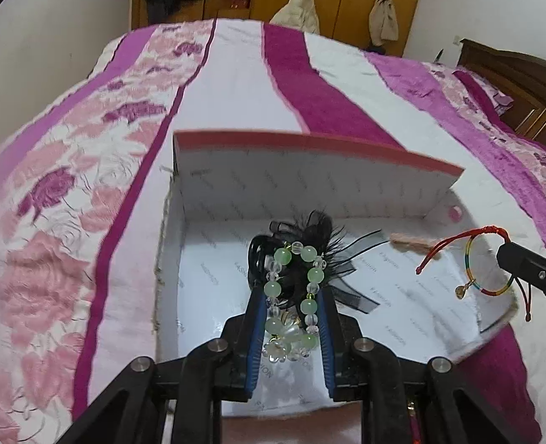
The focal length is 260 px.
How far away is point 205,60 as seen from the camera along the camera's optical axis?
672mm

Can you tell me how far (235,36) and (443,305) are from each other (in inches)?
41.84

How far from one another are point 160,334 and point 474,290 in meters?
0.275

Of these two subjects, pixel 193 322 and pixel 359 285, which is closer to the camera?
pixel 193 322

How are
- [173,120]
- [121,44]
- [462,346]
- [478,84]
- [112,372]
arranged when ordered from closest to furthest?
1. [112,372]
2. [462,346]
3. [173,120]
4. [121,44]
5. [478,84]

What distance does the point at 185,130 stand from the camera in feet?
0.508

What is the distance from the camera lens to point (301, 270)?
12.9cm

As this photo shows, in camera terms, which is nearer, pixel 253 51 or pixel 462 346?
pixel 462 346

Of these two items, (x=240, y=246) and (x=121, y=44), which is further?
(x=121, y=44)

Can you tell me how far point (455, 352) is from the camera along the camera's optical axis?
0.153 m

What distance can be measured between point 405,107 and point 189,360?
2.598 feet

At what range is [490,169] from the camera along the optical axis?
439 millimetres

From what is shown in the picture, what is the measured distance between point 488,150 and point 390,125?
41.3 centimetres

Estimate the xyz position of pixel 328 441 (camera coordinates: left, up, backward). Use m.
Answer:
(-0.031, -0.132, -0.109)

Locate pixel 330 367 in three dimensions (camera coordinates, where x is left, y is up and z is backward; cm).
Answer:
(-1.8, -4.6, -7.0)

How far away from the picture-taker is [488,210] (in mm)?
302

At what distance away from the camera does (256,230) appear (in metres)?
0.221

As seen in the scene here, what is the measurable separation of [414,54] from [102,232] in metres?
2.807

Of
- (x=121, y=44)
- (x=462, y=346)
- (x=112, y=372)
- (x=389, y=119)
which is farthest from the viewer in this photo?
(x=121, y=44)

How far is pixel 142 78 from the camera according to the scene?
532 millimetres

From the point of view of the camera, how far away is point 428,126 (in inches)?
20.83

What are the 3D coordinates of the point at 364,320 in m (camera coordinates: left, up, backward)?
(-0.067, -0.073, -0.172)

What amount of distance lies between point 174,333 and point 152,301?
0.117 feet
